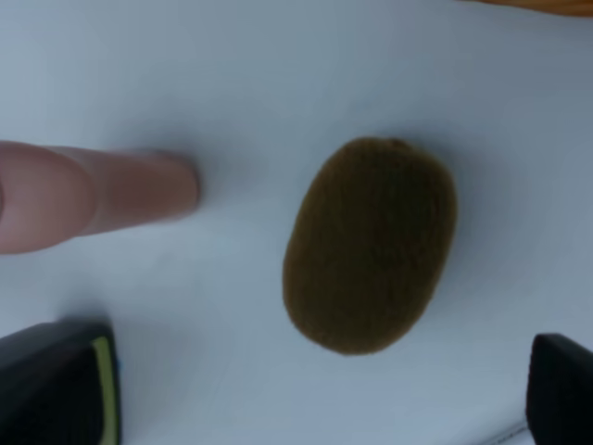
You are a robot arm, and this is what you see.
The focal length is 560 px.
### How far does pixel (440, 198) lie from the point of view of this shot?
~18.5 cm

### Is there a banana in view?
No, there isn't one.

### Let me know how far beyond the pink bottle near (83, 195) pixel (194, 124) sits along the viewing direction.
~8.1 cm

### Say which is more distant from the camera: pixel (215, 251) or pixel (453, 197).
pixel (215, 251)

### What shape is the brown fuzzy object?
A rounded oval

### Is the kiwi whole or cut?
The kiwi is whole.

### How much greater is the camera distance to pixel (198, 206) than to the kiwi near (371, 246)?
~5.2 cm

